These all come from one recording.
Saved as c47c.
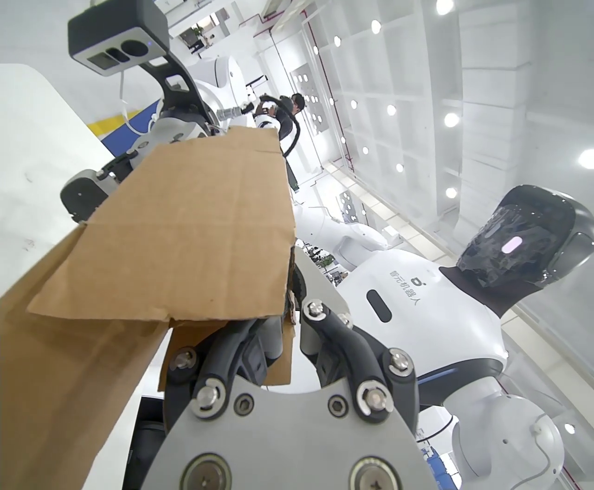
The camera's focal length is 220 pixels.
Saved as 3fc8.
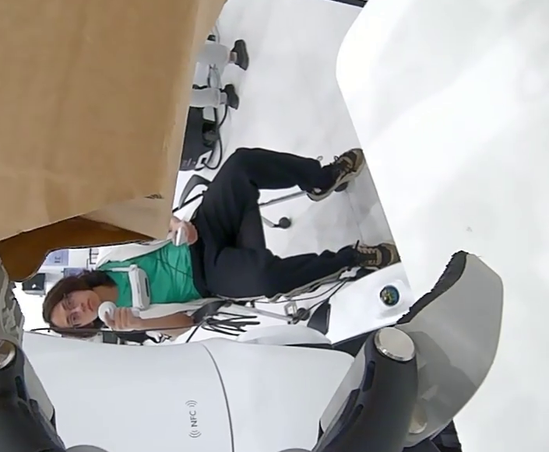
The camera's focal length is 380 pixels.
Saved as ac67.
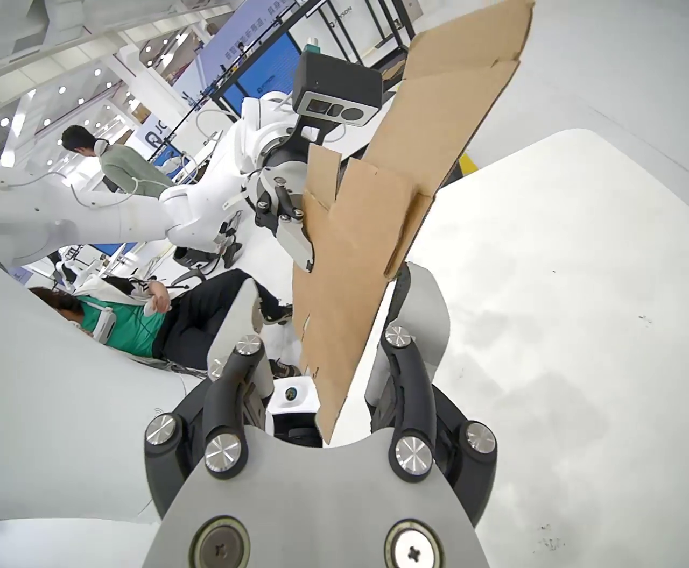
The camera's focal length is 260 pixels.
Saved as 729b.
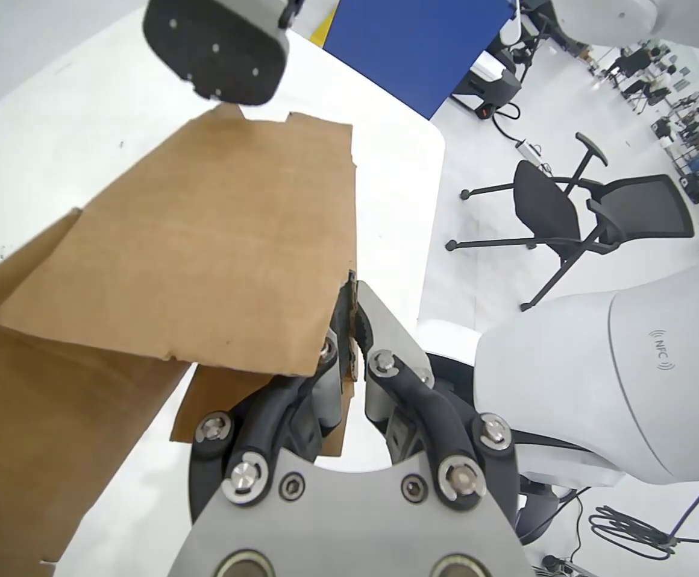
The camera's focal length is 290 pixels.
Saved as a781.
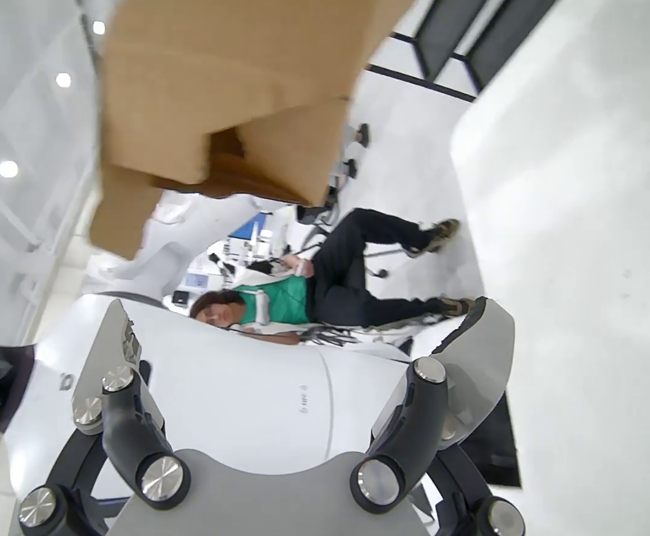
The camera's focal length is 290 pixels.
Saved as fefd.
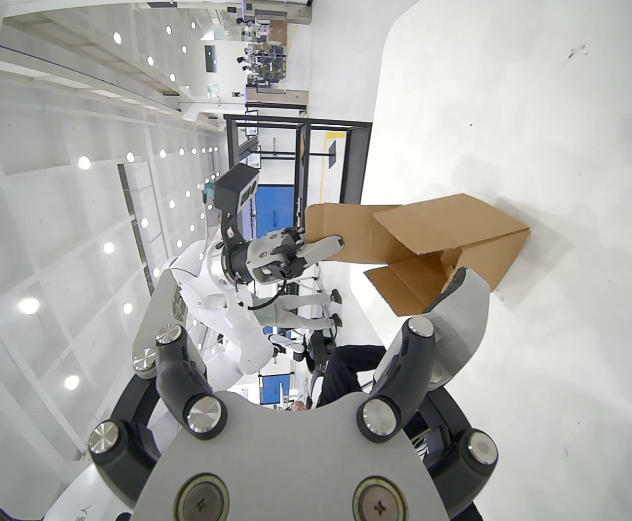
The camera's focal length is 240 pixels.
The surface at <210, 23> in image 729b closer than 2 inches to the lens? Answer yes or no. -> no
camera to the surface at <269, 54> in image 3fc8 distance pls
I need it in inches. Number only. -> 86.8
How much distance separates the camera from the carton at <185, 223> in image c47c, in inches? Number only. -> 3.5
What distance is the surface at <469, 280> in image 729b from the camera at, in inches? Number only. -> 60.0
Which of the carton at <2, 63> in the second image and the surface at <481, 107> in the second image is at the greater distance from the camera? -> surface at <481, 107> in the second image
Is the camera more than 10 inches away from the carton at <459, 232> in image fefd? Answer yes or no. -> no
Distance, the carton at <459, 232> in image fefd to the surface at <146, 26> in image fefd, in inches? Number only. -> 238.1
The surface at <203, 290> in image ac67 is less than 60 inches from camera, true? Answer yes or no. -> yes
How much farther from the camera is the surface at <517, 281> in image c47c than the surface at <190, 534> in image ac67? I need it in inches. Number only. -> 13.7
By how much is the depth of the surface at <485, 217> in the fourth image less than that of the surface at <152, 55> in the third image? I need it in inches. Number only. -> 91.8
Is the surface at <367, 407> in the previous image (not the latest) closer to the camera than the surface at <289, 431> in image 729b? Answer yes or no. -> no
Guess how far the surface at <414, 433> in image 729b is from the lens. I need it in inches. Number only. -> 2.9
